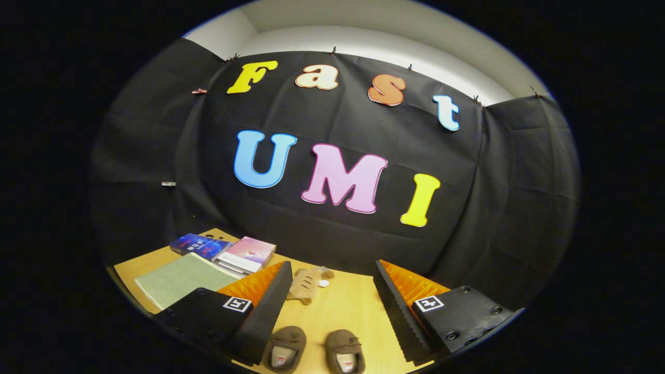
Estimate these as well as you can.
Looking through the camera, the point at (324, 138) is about 77.9 centimetres away.
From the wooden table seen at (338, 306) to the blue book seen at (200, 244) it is 63.2 centimetres.
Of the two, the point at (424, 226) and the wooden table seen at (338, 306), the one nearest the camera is the wooden table seen at (338, 306).
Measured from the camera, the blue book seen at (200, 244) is 52.8 centimetres away.
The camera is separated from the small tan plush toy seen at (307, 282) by 51.8 centimetres.
